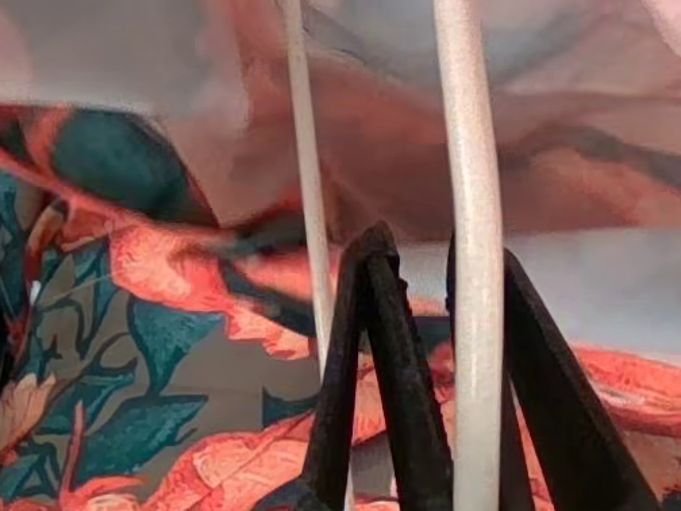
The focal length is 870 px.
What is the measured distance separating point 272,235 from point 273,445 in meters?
0.103

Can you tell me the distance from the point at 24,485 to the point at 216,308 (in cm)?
10.5

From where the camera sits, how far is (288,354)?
13.66 inches

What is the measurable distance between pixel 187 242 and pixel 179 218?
1.2 centimetres

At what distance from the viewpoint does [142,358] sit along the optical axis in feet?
1.206

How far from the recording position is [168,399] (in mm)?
352

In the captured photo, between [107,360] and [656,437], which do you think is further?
[107,360]

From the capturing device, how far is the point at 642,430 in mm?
263

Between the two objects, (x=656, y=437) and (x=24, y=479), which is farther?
(x=24, y=479)

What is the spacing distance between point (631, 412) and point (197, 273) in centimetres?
19.5

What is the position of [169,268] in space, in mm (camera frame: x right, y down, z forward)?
(-75, 6, 388)

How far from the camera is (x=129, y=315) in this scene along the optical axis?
1.257ft

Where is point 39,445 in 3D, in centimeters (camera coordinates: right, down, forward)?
(-12.5, 7.9, 36.4)

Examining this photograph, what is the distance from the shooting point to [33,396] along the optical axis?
0.386 m

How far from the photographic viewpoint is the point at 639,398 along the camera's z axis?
0.880ft

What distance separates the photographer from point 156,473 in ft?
1.084

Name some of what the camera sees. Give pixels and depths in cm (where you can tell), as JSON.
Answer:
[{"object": "shirt", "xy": [147, 500], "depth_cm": 32.4}, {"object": "hanger", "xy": [472, 135]}]
